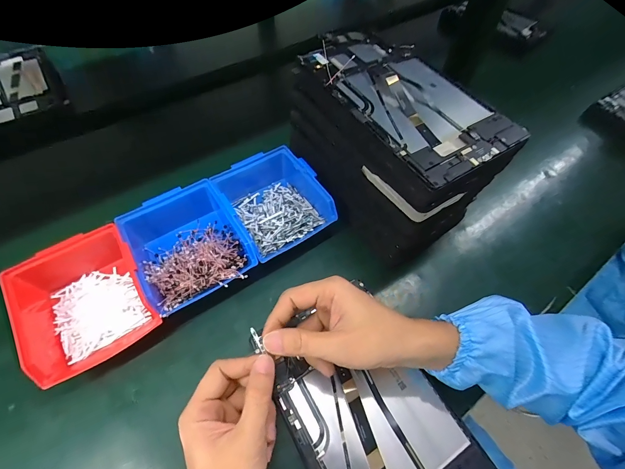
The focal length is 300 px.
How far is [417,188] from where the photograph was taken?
0.936 feet

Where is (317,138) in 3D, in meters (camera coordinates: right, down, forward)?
(0.007, -0.129, 0.407)

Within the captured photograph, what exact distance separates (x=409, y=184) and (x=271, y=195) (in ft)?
0.757

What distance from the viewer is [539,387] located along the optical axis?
0.275 meters

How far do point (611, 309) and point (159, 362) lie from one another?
2.717ft

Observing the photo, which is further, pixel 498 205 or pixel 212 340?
pixel 498 205

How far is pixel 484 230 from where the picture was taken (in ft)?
1.527

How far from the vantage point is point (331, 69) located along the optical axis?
1.157 ft

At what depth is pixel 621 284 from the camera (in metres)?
0.617

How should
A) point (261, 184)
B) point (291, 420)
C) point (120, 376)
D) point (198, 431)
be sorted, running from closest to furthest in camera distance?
point (198, 431), point (291, 420), point (120, 376), point (261, 184)

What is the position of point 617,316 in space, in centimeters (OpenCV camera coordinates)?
(61.7, 16.5, 61.3)

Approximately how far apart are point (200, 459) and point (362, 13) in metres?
1.850

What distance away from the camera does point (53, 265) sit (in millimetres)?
372

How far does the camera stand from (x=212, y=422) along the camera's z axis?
0.776 feet

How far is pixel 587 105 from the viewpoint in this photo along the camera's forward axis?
0.608 metres

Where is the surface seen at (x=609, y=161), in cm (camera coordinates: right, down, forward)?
(52.9, -13.0, 53.9)

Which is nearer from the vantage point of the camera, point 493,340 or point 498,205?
point 493,340

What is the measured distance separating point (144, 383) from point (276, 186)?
0.998 ft

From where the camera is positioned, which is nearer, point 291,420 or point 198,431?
point 198,431

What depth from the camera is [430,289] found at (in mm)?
401

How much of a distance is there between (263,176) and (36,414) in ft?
1.230

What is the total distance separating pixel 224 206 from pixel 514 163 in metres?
0.469

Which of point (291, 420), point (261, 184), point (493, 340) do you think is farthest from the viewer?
point (261, 184)
